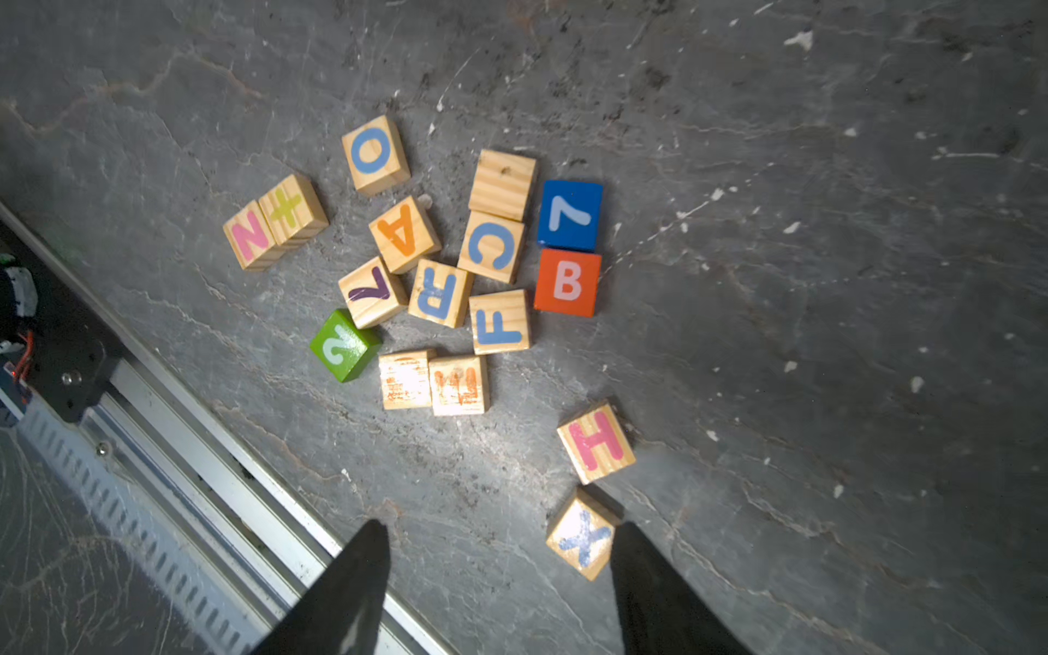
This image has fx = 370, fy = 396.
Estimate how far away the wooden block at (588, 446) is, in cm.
18.2
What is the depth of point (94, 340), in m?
0.261
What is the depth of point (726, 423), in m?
0.185
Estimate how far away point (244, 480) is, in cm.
25.1
